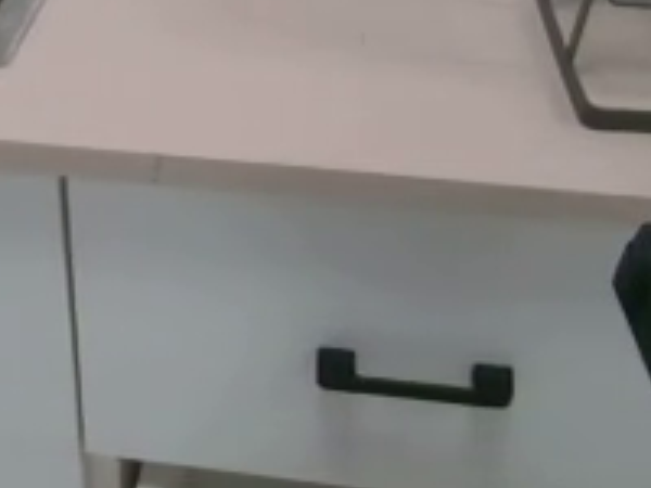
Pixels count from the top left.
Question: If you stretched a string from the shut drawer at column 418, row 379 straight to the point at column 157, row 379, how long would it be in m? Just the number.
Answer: 0.142

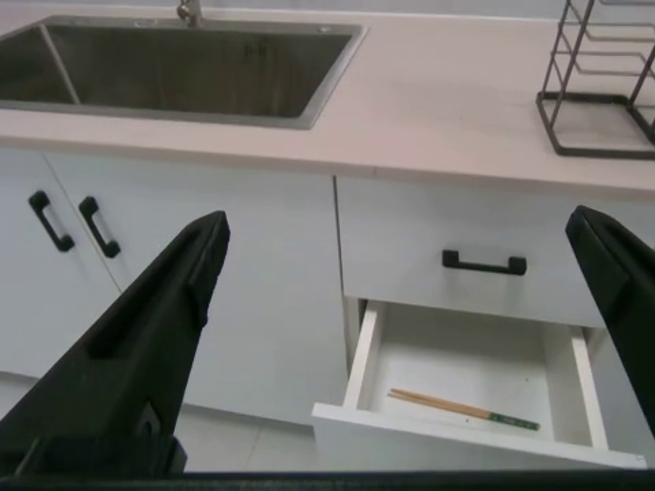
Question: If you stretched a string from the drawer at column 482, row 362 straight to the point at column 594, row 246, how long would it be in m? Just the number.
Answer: 0.686

